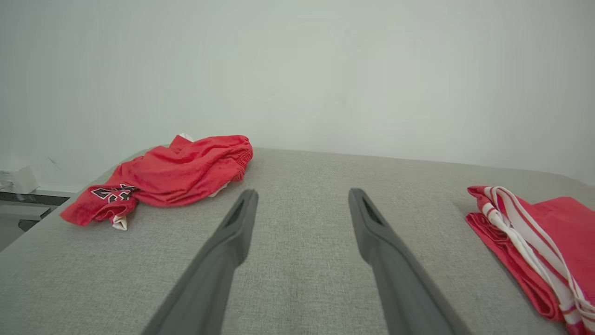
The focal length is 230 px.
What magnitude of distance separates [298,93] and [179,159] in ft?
1.254

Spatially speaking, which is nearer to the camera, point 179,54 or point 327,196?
point 327,196

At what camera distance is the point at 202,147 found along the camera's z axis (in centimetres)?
34.5

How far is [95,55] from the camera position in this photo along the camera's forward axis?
1.819 ft

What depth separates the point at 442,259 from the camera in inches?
9.56

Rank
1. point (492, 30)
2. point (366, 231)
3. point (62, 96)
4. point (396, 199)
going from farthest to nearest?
point (62, 96), point (492, 30), point (396, 199), point (366, 231)

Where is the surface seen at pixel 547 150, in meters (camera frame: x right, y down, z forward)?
(0.799, -0.089, 0.683)

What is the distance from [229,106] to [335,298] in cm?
56.1

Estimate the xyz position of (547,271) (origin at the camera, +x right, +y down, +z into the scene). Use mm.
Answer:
(252, 95, 214)

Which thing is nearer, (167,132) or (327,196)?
(327,196)

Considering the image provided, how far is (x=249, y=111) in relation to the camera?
2.054ft

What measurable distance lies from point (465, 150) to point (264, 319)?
764 mm

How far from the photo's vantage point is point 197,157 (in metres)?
0.328

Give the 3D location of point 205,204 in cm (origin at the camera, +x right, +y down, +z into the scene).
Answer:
(-11.8, 3.4, 28.9)

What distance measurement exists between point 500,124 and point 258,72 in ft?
2.328

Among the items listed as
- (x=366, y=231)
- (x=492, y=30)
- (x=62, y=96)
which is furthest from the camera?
(x=62, y=96)

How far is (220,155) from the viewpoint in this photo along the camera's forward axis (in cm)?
31.0

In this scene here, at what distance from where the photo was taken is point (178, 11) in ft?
1.688

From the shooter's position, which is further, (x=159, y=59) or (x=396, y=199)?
(x=159, y=59)

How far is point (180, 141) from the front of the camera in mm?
409

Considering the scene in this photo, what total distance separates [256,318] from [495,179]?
0.498 m

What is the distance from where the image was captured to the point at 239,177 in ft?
1.042

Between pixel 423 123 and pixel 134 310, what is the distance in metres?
0.728
